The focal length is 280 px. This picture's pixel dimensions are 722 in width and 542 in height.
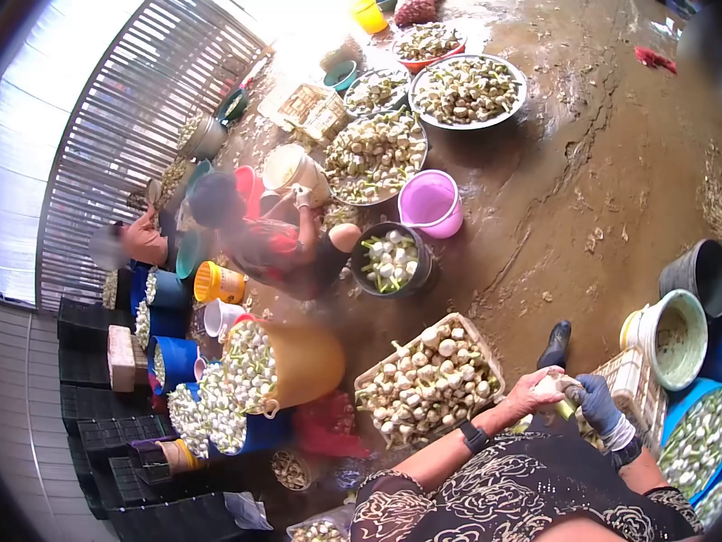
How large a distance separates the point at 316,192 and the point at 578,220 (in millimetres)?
1336

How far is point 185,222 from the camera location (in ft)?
7.09

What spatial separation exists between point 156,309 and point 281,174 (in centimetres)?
158.1

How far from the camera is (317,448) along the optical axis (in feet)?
3.85

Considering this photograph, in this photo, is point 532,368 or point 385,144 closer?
point 532,368

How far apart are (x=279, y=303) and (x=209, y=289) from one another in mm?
478

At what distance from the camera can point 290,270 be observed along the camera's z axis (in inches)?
44.21

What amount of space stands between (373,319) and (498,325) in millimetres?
580

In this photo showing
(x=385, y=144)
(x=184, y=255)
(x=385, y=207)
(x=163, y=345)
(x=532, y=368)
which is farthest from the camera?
(x=184, y=255)

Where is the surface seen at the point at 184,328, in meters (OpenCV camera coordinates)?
(-1.721, 0.543, 2.253)

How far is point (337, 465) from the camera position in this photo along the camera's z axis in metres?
1.29

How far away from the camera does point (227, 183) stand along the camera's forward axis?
91.2 centimetres

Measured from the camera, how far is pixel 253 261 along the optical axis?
0.99 m

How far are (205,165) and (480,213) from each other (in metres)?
2.59

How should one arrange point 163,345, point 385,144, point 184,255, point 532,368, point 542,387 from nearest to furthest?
1. point 542,387
2. point 532,368
3. point 385,144
4. point 163,345
5. point 184,255

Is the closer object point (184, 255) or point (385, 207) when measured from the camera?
point (385, 207)

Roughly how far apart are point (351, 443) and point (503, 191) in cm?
141.8

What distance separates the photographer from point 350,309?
1.39 meters

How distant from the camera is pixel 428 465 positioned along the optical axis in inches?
12.54

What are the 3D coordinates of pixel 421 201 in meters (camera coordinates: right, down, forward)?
(0.258, -0.298, 1.146)

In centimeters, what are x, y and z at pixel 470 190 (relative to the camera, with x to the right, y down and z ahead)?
(52.1, -38.4, 120.6)

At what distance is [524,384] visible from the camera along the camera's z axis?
35.5cm

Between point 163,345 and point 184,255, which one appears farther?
point 184,255
